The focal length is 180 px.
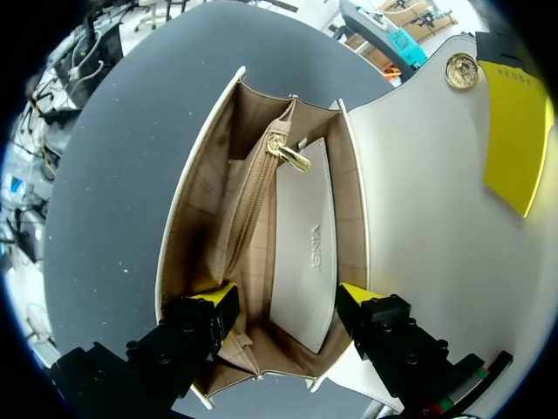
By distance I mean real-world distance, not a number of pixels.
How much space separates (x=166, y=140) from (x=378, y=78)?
0.567 metres

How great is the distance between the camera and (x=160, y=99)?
6.04 inches

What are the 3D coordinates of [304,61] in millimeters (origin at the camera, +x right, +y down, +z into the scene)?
(30, -297, 260)

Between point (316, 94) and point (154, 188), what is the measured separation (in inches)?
10.81

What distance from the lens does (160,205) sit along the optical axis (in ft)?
0.505

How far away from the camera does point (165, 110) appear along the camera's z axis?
157 millimetres

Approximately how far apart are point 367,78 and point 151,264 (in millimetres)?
576

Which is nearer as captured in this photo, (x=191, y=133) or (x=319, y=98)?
(x=191, y=133)

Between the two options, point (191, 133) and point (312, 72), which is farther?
point (312, 72)

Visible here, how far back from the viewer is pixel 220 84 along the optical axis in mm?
189

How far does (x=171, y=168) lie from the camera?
161mm

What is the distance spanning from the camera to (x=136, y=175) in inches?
5.59

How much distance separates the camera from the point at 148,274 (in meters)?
0.141

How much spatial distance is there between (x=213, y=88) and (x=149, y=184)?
0.146 metres

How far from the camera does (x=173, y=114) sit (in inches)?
6.38

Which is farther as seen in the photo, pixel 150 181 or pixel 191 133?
pixel 191 133

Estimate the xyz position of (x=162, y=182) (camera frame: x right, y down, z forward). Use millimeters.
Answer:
(-130, -35, 156)

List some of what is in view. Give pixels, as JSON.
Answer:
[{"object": "gold snap", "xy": [459, 72]}, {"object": "white panel", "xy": [305, 253]}]
